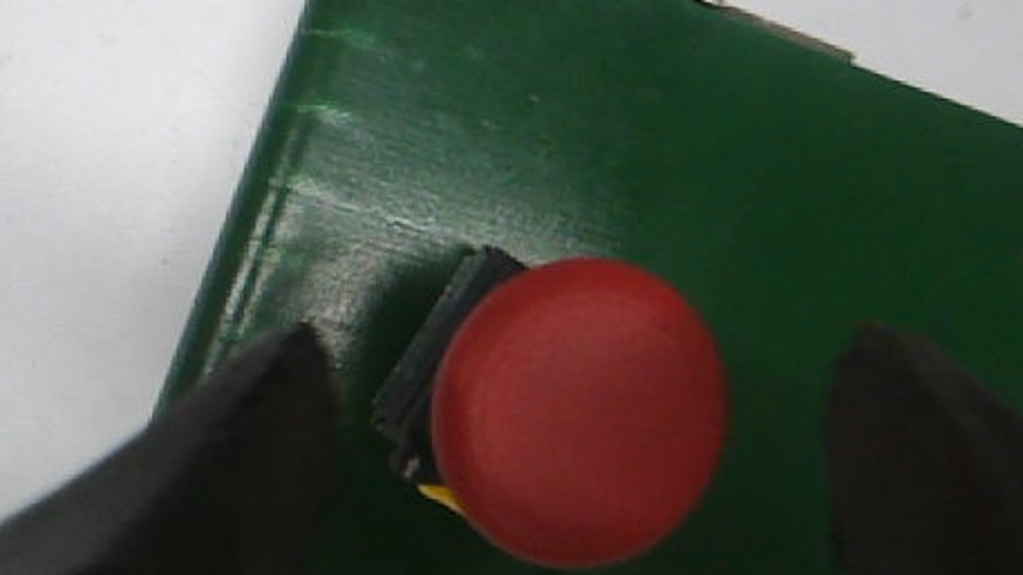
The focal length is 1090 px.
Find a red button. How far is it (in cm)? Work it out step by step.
Position in the image: (580, 399)
Edge pixels: (579, 260), (579, 567)
Span in pixels = 567 - 260 = 307 px
Physical span ~ 4.0 cm
Distance from the camera = focal length * physical span / span in pixels = 1090 * 4.0 / 307 = 14.2 cm
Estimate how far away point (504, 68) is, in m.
0.21
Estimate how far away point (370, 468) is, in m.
0.20
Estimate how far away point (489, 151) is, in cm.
21.1
